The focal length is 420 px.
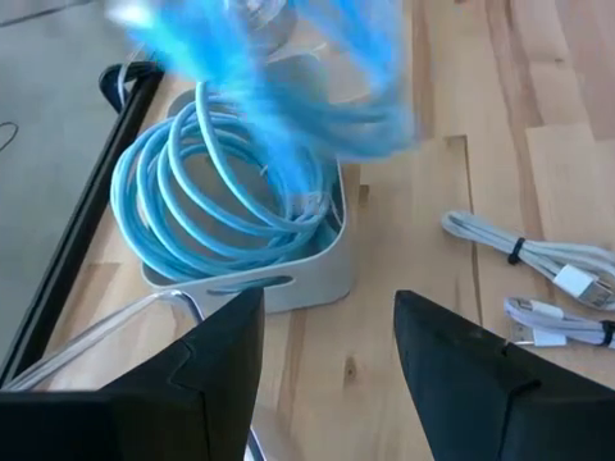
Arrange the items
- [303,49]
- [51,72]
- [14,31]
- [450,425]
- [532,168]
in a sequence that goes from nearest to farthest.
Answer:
[450,425] < [532,168] < [303,49] < [51,72] < [14,31]

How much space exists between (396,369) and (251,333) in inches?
8.09

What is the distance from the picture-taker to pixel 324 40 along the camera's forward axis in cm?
46.8

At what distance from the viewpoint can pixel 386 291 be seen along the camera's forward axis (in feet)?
0.975

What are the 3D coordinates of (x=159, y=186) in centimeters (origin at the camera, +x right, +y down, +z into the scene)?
(-9.4, -2.8, 25.9)

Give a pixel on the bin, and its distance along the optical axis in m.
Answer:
(301, 274), 0.255 m

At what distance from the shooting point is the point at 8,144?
2.392 m

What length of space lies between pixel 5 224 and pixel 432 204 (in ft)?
7.624

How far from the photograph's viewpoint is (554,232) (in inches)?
11.20

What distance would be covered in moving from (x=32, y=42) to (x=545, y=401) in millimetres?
3939

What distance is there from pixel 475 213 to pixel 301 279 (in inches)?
5.62

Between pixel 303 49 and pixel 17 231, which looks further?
pixel 17 231

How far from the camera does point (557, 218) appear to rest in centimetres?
28.9

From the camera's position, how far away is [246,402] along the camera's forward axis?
0.280ft

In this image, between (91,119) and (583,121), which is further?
(91,119)

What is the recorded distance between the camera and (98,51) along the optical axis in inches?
106.86

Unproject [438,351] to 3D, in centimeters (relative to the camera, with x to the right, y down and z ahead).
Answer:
(2.5, 2.3, 8.1)

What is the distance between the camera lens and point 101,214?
1.402 feet
